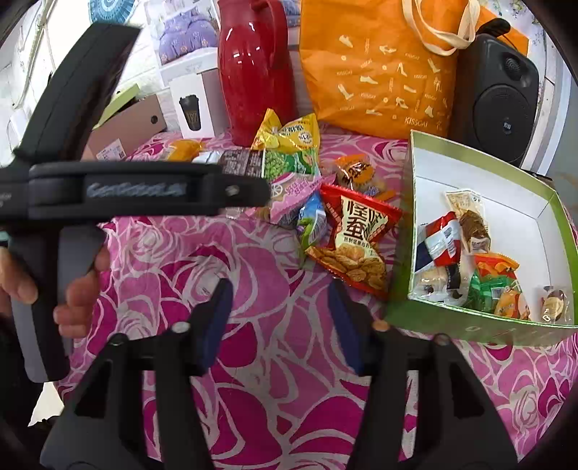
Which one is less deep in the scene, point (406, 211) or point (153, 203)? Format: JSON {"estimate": "point (153, 203)"}
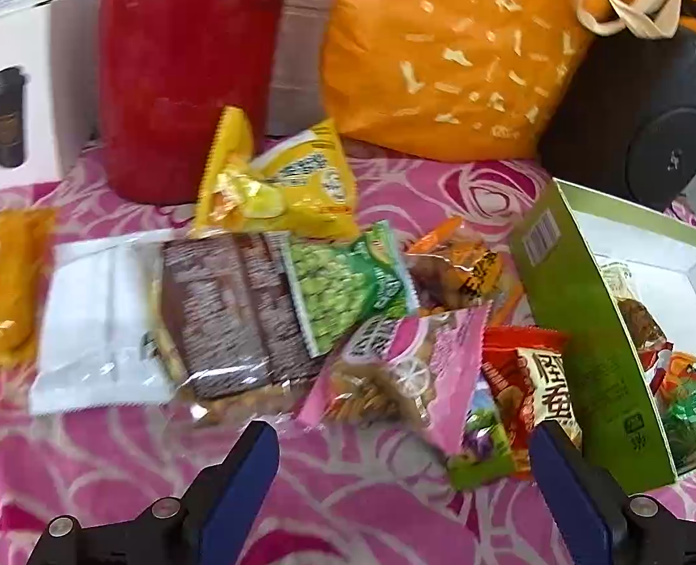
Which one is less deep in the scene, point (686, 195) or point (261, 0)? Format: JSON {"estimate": "point (261, 0)"}
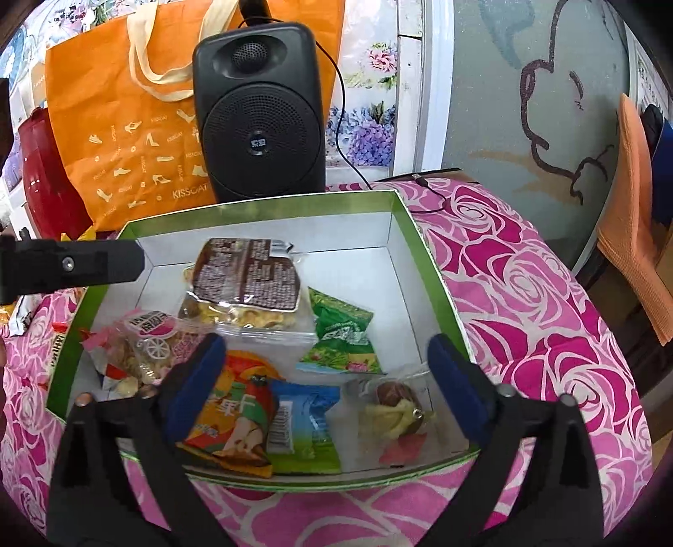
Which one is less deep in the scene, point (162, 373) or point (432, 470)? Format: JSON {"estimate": "point (432, 470)"}
